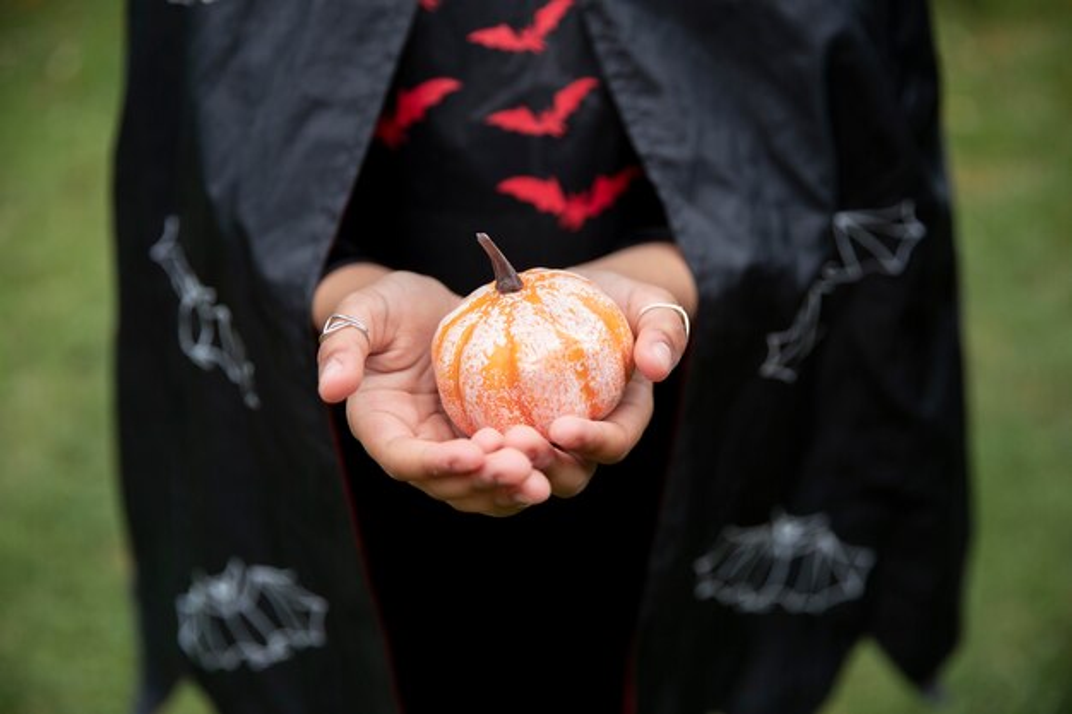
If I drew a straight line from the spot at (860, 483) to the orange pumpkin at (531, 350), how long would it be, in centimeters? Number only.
31

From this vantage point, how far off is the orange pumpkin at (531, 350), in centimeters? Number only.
74

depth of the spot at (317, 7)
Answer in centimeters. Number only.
84

